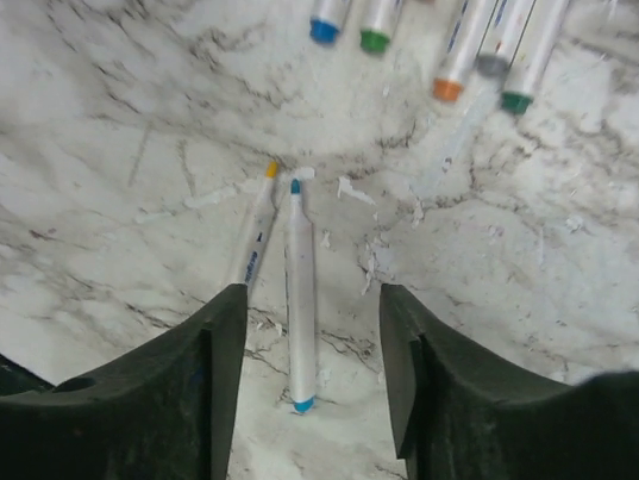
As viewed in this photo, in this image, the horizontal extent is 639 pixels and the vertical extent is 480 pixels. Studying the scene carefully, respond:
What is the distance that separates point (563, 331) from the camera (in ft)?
0.686

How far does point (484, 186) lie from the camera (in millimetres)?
200

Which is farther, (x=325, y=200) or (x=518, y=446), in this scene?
(x=325, y=200)

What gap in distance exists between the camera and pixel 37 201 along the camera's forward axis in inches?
9.15

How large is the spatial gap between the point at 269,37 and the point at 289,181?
0.062 m

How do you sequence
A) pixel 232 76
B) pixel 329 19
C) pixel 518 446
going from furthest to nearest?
pixel 232 76, pixel 329 19, pixel 518 446

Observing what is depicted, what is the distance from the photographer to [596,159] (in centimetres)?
19.0

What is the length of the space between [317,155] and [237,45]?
0.058 metres

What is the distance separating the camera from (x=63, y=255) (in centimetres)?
23.7

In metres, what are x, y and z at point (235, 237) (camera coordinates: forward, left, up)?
(0.222, 0.040, 0.001)

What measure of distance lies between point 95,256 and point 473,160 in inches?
7.29

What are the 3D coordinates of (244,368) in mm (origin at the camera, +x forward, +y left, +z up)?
(237, 38, -65)

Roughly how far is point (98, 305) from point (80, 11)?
138 millimetres

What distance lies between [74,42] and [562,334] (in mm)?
257

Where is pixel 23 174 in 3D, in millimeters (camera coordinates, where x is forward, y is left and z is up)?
(230, 144, 32)

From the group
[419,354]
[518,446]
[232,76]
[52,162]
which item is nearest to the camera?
[518,446]

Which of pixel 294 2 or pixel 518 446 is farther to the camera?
pixel 294 2

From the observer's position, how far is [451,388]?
69mm

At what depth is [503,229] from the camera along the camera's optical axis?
0.203 m

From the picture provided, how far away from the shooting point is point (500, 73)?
0.184 m

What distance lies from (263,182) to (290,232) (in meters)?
0.026

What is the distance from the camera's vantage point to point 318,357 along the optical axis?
23.0 cm

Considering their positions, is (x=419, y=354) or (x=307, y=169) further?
(x=307, y=169)
